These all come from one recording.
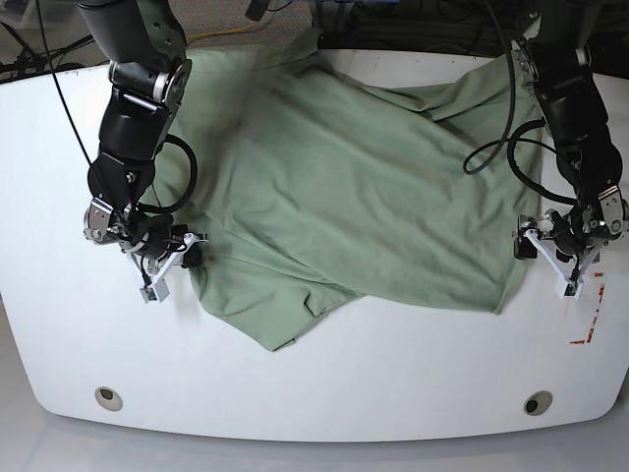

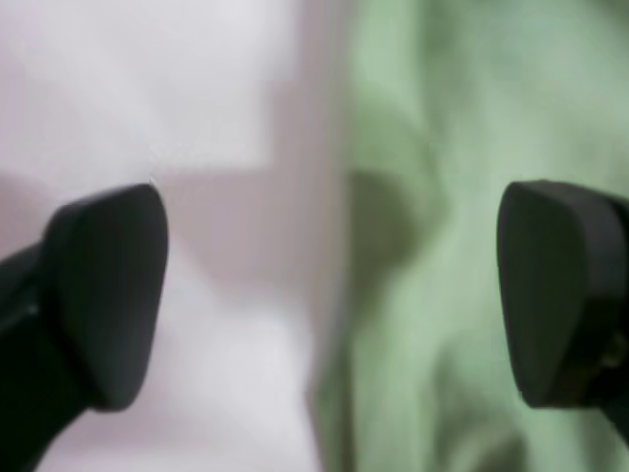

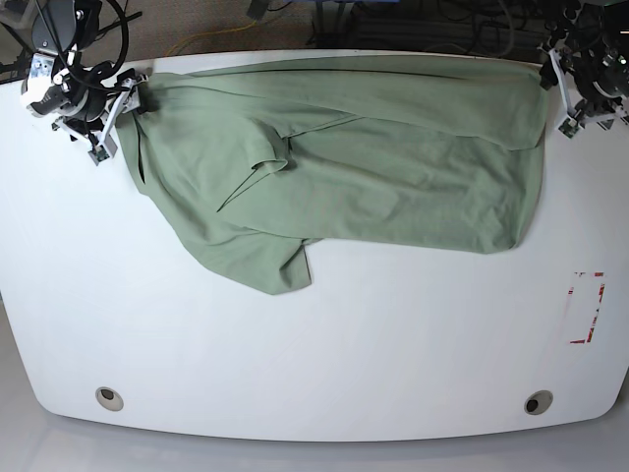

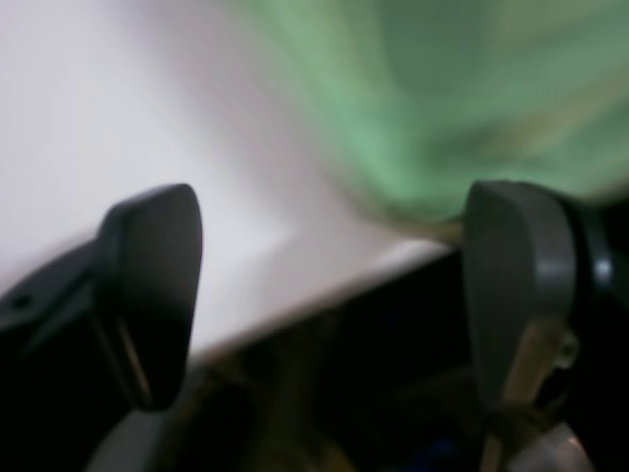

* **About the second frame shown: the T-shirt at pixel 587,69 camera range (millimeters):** 165
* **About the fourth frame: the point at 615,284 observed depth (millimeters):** 71
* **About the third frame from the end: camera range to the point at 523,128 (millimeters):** 164
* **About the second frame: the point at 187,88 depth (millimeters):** 162
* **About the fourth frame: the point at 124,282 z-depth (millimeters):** 82
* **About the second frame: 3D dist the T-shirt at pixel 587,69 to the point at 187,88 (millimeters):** 126
